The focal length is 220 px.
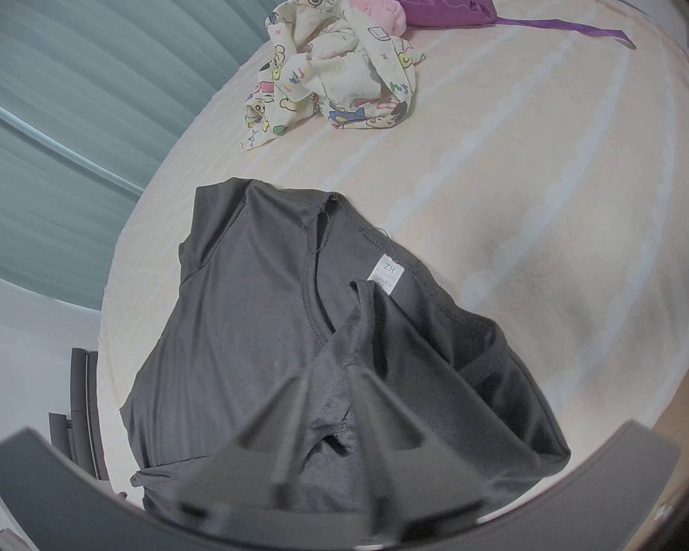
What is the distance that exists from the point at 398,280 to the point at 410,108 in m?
0.17

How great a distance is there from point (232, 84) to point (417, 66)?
85.6cm

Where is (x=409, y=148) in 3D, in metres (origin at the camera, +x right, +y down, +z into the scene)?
(0.058, -0.109, 0.168)

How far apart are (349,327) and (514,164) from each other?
0.16 m

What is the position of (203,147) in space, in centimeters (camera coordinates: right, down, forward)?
(-37.7, -34.5, 45.5)

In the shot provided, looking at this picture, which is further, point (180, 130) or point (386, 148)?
point (180, 130)

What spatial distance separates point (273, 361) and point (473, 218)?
185 millimetres

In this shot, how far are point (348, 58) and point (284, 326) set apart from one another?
0.847ft

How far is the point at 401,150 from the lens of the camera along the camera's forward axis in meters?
0.17

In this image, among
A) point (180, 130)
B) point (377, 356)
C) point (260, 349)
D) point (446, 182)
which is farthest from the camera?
point (180, 130)

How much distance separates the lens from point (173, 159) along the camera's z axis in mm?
654

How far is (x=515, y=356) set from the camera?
0.329 ft

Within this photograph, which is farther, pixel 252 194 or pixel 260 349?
pixel 252 194

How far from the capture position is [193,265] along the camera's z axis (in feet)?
0.82

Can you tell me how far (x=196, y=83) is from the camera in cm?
79.4

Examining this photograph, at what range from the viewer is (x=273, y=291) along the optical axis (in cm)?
18.8

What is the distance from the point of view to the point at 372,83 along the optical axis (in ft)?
0.52

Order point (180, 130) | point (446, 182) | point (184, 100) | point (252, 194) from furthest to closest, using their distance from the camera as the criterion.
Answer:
1. point (180, 130)
2. point (184, 100)
3. point (252, 194)
4. point (446, 182)

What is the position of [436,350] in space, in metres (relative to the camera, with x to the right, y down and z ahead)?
(0.051, 0.042, 0.115)

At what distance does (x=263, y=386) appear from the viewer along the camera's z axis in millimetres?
167

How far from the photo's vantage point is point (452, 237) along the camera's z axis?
0.14 metres
